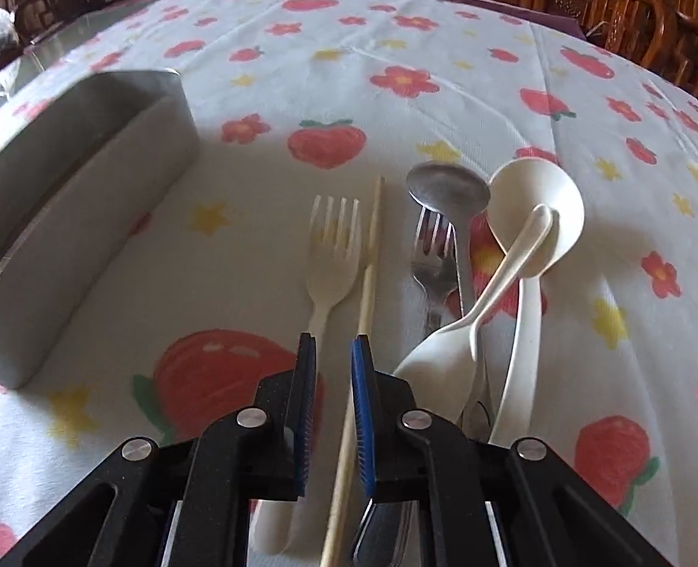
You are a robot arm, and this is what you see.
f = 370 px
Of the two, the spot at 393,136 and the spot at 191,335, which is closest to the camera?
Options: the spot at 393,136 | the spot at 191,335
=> the spot at 191,335
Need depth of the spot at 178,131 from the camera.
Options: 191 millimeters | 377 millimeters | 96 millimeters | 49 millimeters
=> 191 millimeters
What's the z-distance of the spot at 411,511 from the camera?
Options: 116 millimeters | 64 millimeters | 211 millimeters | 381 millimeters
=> 116 millimeters
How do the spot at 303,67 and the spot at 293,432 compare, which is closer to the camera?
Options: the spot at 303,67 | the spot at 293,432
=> the spot at 293,432
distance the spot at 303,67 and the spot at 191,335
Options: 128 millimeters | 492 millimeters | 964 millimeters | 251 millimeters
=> 251 millimeters
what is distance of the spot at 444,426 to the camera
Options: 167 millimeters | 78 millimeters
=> 78 millimeters
